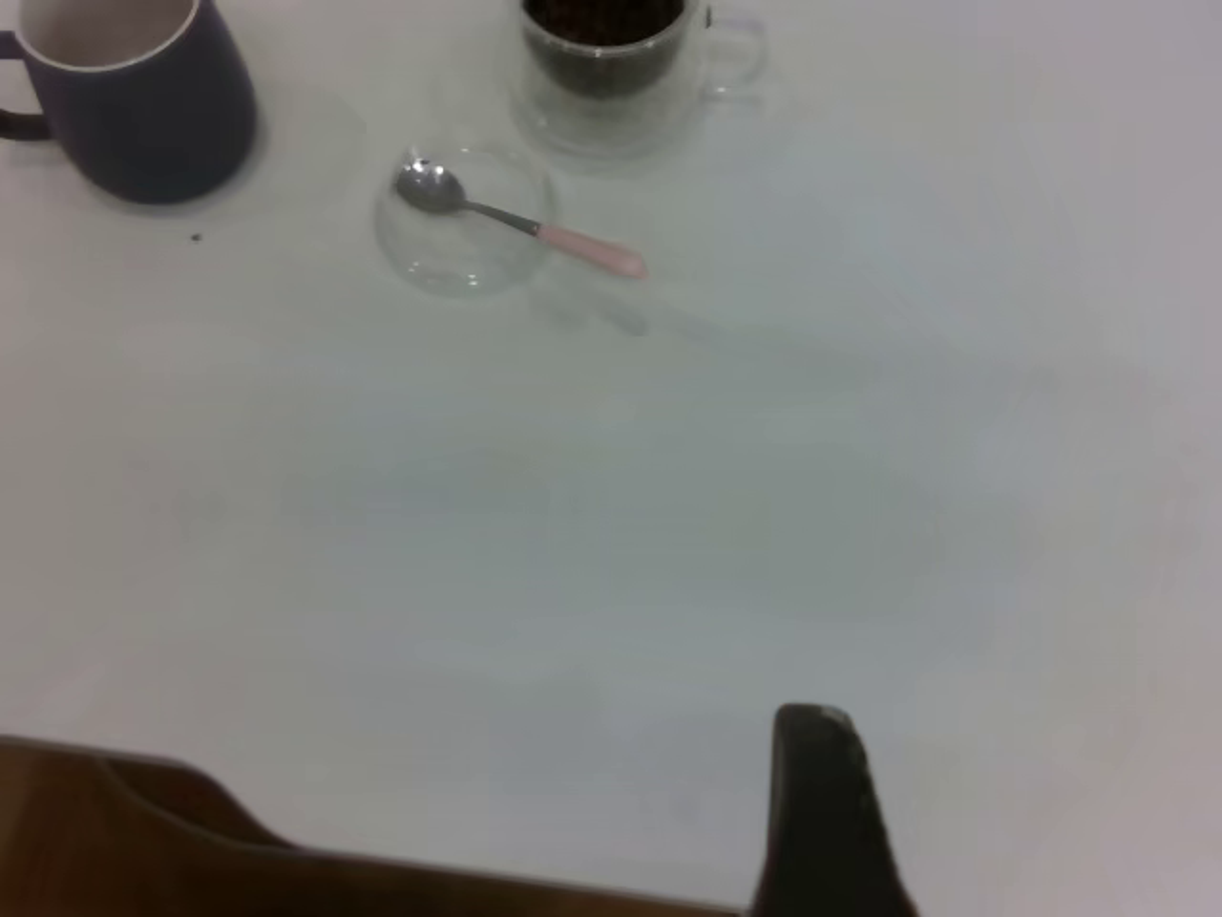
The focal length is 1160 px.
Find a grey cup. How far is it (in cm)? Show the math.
Position in the image: (130, 96)
Edges: (39, 102), (254, 102)
Size in pixels = 254 − 39 = 215 px
True size ≈ 9.5 cm
Depth = focal length × true size ÷ size in pixels = 1160 × 9.5 ÷ 215 = 51.3 cm
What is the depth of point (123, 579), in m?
0.474
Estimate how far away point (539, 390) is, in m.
0.514
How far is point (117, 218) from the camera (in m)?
0.548
